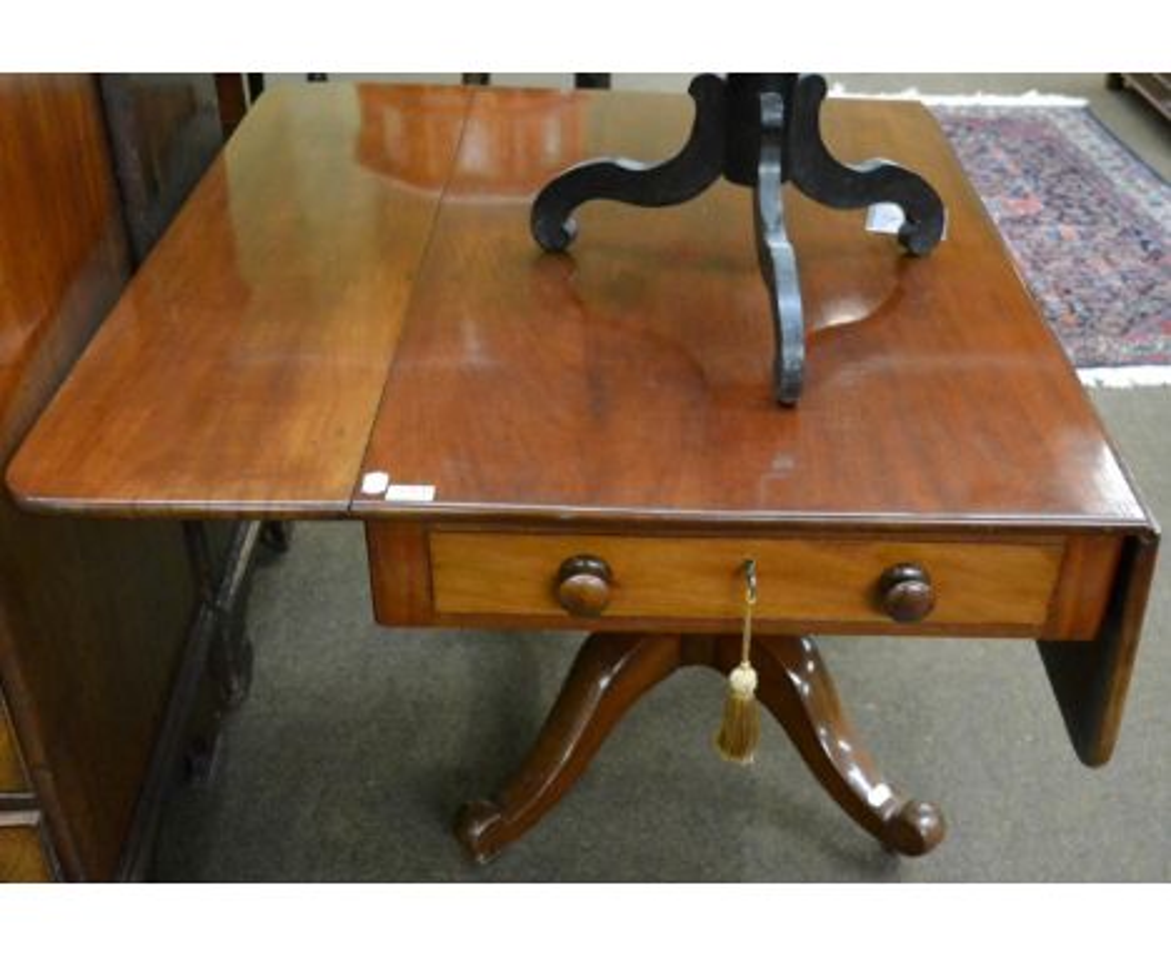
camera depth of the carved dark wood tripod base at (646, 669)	225.7 centimetres.
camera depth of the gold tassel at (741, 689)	185.9 centimetres.
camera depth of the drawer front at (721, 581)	172.9 centimetres.
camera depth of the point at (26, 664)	178.5 centimetres.
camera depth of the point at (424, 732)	252.8 centimetres.
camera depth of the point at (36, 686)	180.9 centimetres.
